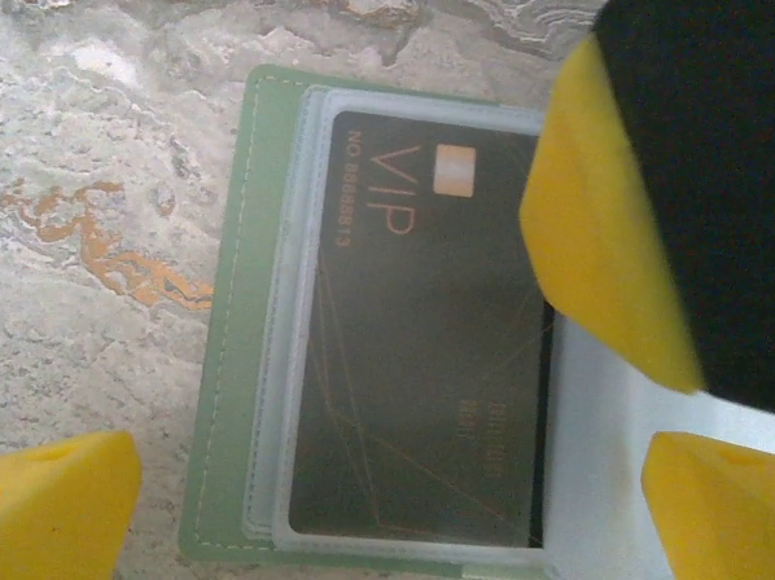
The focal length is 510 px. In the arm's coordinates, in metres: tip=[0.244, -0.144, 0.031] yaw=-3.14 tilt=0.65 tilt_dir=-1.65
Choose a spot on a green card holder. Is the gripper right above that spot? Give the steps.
Green card holder: pixel (211, 535)
Where the gripper would land: (388, 454)
Offset right in the image ~ -0.036 m
Offset up in the image ~ -0.017 m
Image right, in the arm's axes = (cos(yaw), sin(yaw)) = (cos(-3.14), sin(-3.14)) = (-1.000, -0.002)
Image up, in the arm's axes = (-sin(yaw), cos(yaw)) = (0.002, -1.000)
Move = offset right * image right + offset up * image up = -0.036 * (-1.000, -0.002) + (-0.017) * (0.002, -1.000) = (0.036, 0.017) m
New position = tip + move = (0.244, -0.144) + (0.036, 0.017) = (0.280, -0.127) m
Distance to move = sqrt(0.036**2 + 0.017**2) = 0.040 m
Lined up (within 0.02 m)? 0.040 >= 0.02, so no
